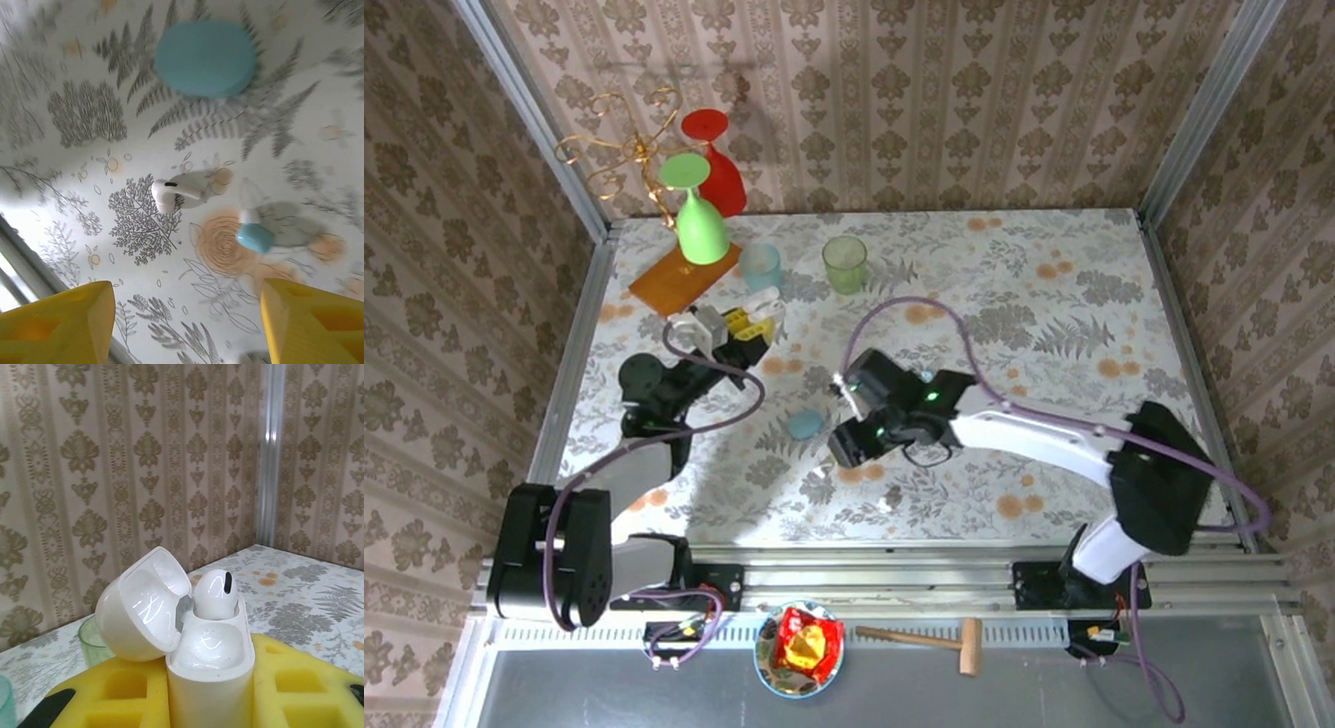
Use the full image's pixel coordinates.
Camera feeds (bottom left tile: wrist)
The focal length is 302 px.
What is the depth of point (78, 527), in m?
0.536
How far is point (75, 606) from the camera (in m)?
0.562
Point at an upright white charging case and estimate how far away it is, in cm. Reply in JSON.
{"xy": [211, 666], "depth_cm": 6.7}
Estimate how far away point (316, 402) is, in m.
0.786
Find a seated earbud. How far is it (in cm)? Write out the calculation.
Position in the image: (214, 593)
Edges: (193, 594), (237, 594)
Span in the image = 237 - 193 = 44 px
True span: about 1.4 cm
Depth = focal length * true span / span in the image = 302 * 1.4 / 44 = 9.6 cm
